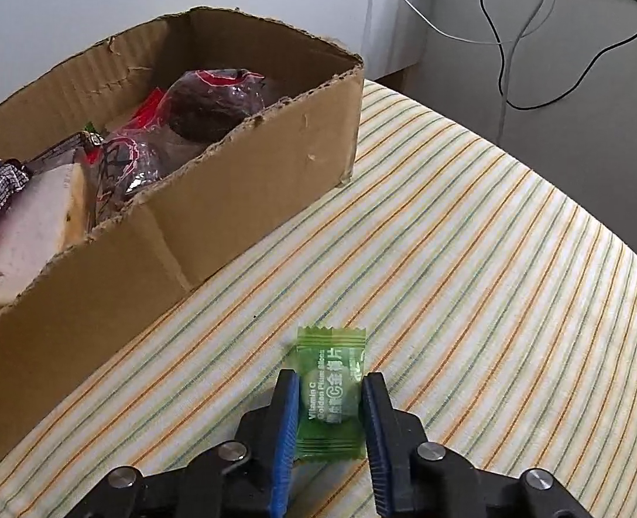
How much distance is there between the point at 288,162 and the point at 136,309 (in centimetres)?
7.7

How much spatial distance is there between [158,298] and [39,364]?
0.052 meters

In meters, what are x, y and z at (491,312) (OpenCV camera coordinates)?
(0.073, 0.021, 0.138)

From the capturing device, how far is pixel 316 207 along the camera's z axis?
0.555 ft

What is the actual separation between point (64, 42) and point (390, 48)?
1.420 feet

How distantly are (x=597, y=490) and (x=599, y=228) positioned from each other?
0.146 metres

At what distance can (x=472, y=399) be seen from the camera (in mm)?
118

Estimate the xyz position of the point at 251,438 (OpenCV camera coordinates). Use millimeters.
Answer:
(-17, 44, 81)

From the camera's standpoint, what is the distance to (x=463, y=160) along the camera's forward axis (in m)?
0.190

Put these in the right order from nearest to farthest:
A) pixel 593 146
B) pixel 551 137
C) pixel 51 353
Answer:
1. pixel 51 353
2. pixel 593 146
3. pixel 551 137

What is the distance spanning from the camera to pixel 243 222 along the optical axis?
0.136 metres

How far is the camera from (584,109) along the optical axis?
371 millimetres

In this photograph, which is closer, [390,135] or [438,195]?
[438,195]

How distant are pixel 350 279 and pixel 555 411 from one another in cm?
10.3

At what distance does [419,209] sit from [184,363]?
126mm

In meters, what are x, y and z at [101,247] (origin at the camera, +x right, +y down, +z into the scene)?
(-0.059, -0.004, 0.086)

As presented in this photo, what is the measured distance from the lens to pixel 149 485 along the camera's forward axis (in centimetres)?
6.5

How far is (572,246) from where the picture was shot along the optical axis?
0.159 m

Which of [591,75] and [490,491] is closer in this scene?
[490,491]

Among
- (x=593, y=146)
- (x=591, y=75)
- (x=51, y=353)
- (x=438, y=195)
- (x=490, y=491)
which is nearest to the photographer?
(x=490, y=491)

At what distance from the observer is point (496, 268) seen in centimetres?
15.0

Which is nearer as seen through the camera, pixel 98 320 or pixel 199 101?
pixel 98 320

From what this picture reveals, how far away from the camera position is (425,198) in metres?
0.174
